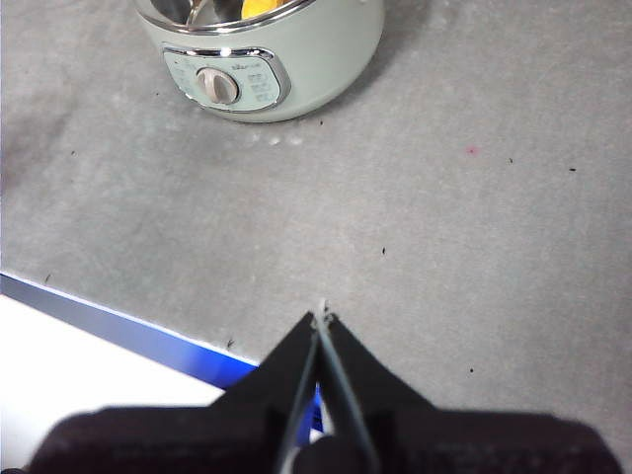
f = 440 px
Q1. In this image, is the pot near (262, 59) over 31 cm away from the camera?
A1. yes

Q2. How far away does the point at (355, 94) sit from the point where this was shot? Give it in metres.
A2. roughly 0.485 m

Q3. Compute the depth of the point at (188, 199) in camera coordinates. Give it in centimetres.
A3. roughly 46.7 cm

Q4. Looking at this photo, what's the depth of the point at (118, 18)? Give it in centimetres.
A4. roughly 60.8 cm

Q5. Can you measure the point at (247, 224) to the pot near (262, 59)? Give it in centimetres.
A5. roughly 15.4 cm

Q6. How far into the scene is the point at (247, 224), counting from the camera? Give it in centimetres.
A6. roughly 44.3 cm

